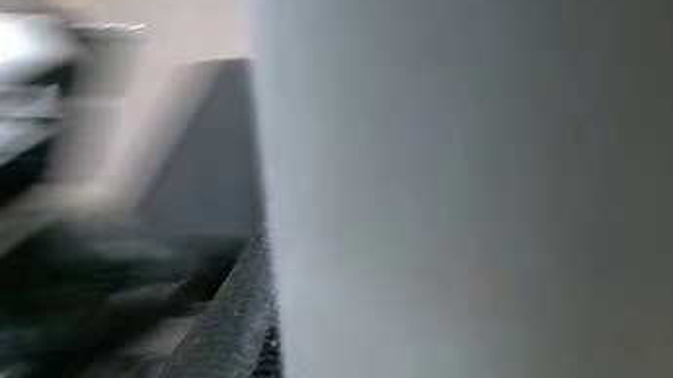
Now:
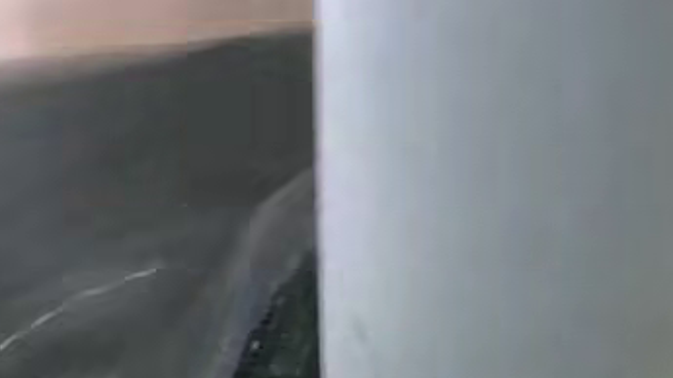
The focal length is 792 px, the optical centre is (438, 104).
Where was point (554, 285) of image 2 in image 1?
out of view
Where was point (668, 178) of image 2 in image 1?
out of view
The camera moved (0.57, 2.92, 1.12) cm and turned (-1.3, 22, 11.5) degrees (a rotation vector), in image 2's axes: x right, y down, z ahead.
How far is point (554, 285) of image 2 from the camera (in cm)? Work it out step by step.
Same point in image 1: out of view, so can't triangulate
Depth ≈ 5.8 cm
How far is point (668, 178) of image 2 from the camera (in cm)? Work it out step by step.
Same point in image 1: out of view, so can't triangulate
Depth ≈ 5.4 cm
